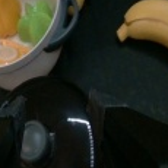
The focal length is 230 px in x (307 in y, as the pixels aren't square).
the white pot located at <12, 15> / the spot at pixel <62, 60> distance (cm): 8
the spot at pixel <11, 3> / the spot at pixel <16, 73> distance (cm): 8
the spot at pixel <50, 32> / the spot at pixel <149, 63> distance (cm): 12
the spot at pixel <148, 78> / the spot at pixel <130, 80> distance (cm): 2
